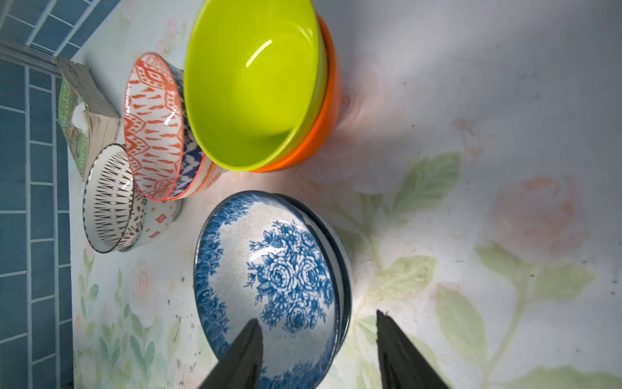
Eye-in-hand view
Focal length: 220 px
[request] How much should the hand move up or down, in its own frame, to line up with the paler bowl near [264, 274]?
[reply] Down 4.2cm.
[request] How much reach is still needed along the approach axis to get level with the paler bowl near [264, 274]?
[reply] 7.2cm.
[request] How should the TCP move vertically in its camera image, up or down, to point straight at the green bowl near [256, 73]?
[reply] Up.
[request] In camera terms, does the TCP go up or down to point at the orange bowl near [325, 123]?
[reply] Up.
